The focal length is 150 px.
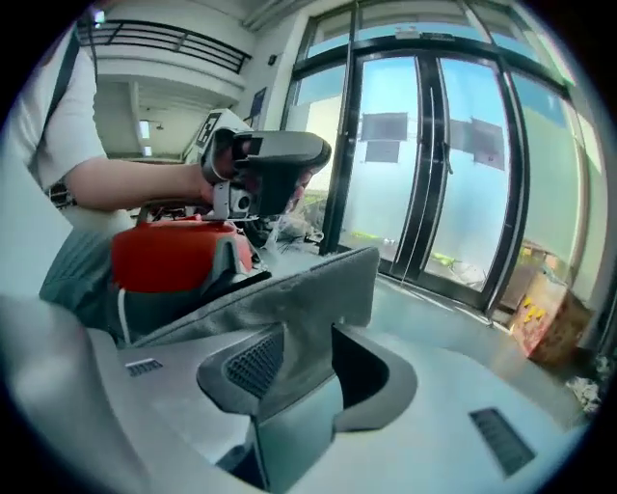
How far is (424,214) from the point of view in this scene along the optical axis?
0.963 m

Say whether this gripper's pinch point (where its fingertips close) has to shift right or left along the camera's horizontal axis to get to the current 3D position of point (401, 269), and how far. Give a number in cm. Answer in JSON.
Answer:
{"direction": "right", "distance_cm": 81.5}

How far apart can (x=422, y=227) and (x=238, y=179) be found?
1.298 metres

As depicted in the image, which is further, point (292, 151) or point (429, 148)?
point (429, 148)

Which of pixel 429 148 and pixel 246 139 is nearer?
pixel 246 139

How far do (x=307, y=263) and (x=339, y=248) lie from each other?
0.434 meters

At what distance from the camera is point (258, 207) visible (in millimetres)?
186

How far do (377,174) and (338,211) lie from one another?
1.662 ft

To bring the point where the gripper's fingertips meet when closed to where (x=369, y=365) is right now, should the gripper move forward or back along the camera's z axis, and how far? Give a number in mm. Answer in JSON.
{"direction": "back", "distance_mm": 42}

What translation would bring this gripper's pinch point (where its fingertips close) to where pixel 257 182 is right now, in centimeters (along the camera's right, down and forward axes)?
(-5.6, -13.5, 6.0)

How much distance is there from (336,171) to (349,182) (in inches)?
6.62

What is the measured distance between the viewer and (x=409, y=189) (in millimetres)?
1025

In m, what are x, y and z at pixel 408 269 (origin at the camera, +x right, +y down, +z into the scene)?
(0.854, 0.177, 1.104)

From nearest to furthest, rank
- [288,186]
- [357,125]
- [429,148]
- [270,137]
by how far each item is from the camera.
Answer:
1. [270,137]
2. [288,186]
3. [429,148]
4. [357,125]

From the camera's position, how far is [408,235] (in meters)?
1.070

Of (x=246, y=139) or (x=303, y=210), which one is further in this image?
(x=303, y=210)

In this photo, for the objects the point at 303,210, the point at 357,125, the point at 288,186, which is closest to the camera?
the point at 288,186

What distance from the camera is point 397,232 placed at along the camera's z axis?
3.764 ft

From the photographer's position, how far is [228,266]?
6.30 inches

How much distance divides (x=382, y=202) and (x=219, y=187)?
52.32 inches

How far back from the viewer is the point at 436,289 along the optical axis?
0.971 m

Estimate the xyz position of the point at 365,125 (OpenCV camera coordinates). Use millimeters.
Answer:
(553, -1186, 1109)

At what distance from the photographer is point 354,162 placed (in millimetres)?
1263

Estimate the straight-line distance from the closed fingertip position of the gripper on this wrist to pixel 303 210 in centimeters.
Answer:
172.4

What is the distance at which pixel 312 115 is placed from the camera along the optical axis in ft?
4.595

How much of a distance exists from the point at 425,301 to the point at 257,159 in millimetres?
1240

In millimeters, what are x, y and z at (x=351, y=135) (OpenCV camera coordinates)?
(423, -1118, 1198)
